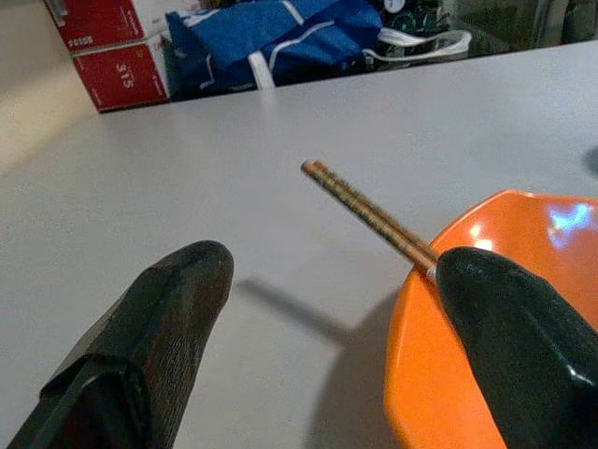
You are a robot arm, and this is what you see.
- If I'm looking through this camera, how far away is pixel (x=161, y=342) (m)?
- Pixel (x=161, y=342) sits about 0.064 metres away.
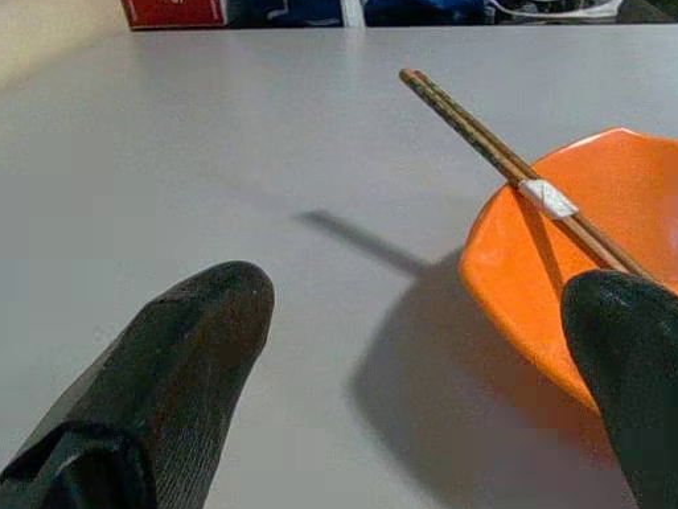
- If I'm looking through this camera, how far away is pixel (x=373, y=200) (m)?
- Pixel (x=373, y=200) sits about 0.343 metres away.
